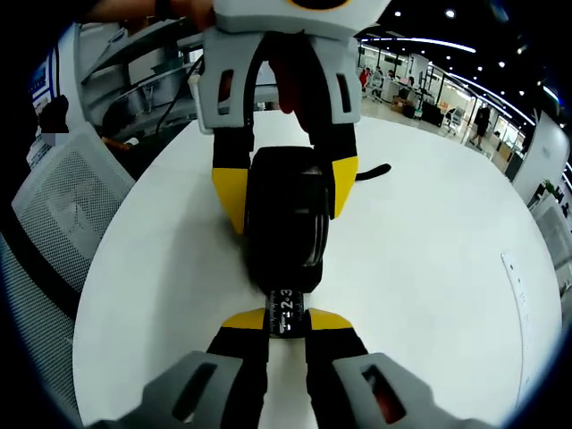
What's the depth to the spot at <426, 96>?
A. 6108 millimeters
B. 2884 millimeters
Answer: B
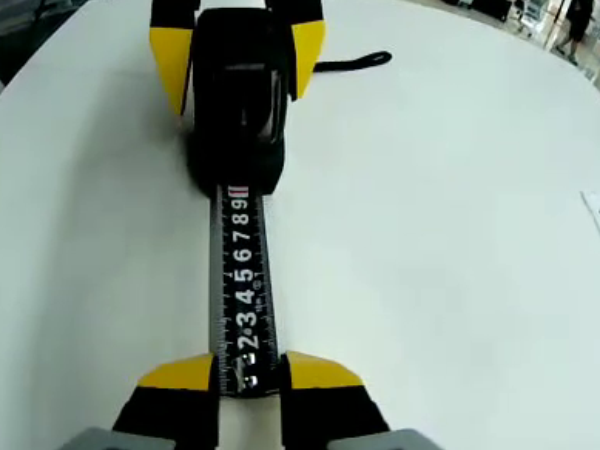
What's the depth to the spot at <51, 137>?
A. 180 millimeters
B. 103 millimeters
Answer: A
